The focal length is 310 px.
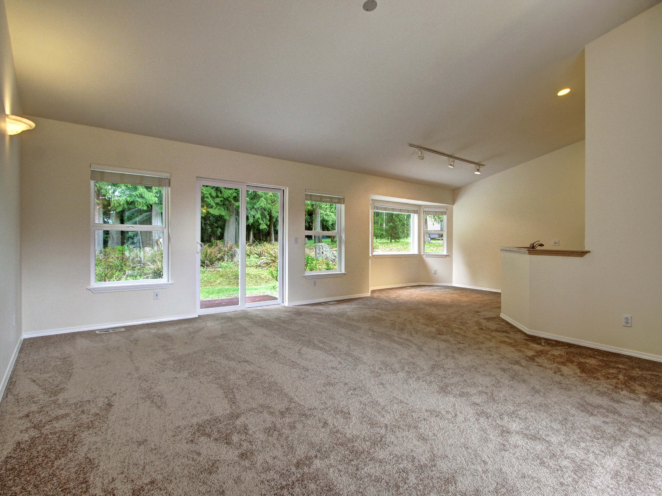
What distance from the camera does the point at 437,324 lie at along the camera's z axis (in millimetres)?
4176

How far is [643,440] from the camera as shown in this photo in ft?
5.46

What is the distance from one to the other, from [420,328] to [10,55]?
485cm

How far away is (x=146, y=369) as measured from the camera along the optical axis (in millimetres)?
2737

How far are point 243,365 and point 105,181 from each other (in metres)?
3.07

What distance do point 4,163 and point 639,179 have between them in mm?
5600

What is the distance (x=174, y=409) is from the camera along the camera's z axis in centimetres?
206

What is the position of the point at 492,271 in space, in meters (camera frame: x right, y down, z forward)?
(3.77, 0.54, 7.20)

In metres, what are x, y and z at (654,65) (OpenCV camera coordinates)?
(3.02, -1.70, 2.84)

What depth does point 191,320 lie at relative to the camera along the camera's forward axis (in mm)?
4420

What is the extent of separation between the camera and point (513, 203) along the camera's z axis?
676 cm

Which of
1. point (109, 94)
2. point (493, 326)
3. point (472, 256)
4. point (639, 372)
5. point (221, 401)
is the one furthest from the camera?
point (472, 256)

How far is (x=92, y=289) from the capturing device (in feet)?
12.9

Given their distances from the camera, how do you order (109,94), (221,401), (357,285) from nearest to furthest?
(221,401) < (109,94) < (357,285)

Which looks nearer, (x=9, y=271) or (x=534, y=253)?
(x=9, y=271)

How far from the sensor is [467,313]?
484 centimetres

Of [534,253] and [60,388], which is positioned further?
[534,253]

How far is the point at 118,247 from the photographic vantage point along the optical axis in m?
4.17

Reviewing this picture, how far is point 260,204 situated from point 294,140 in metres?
1.26

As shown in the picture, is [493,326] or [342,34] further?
[493,326]

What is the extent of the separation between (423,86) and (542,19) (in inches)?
45.0

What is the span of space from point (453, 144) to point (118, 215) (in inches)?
202

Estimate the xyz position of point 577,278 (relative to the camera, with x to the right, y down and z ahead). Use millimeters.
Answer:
(2675, 329, 3308)
